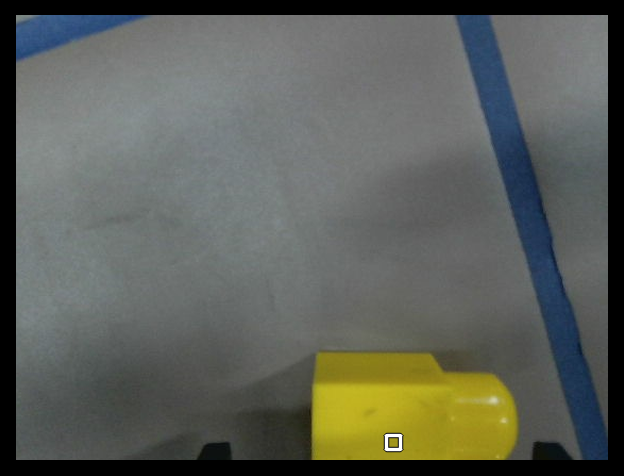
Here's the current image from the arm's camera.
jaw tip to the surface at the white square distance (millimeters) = 31
